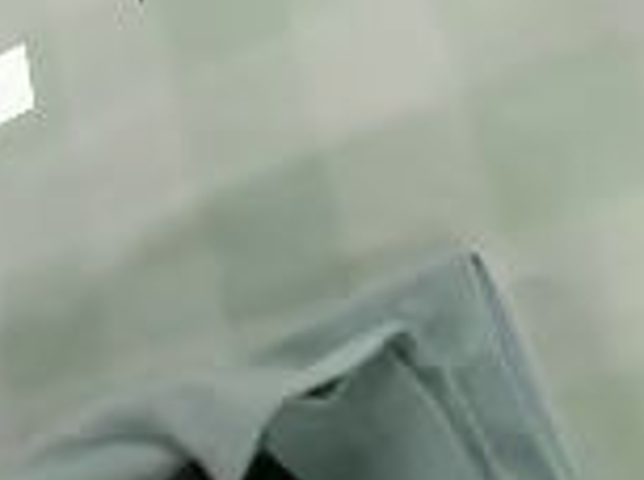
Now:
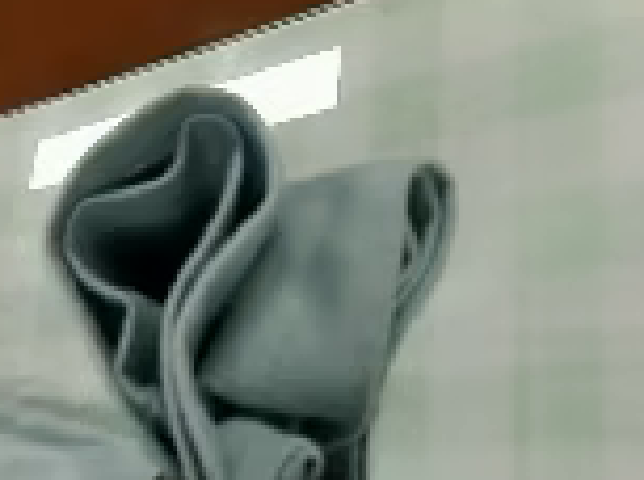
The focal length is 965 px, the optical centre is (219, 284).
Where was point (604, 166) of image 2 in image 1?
[90, 247]
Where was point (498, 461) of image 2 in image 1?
out of view
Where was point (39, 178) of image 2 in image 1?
out of view
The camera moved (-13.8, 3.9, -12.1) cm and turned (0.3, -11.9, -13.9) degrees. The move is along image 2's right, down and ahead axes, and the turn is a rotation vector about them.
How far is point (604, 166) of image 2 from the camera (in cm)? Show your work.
In image 1: (90, 247)
Lens distortion: small
With the camera's turn undone = (90, 247) rotated by (-0.3, 11.9, 13.9) degrees = (301, 247)
Disparity in x = 301 - 604 = -303 px
Pixels from centre = 301 - 219 = 82 px
Depth = (focal length · move right - pixels from centre · move ahead) / disparity = (965 · (-13.8) - 82 · (-12.1)) / (-303) = (-13317 - (-992.2)) / (-303) = -12324.8 / (-303) = 40.7 cm
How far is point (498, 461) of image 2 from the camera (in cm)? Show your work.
In image 1: out of view, so can't triangulate
Estimated depth ≈ 40.4 cm
